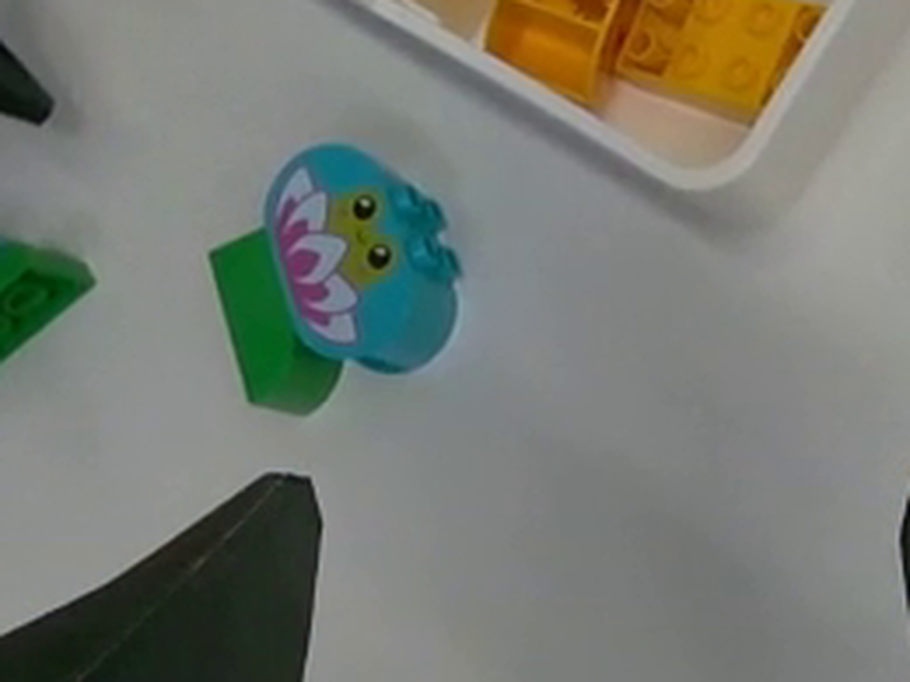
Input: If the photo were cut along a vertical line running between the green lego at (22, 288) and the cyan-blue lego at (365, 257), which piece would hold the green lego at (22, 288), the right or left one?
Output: Left.
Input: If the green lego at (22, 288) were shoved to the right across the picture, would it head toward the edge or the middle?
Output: The middle.
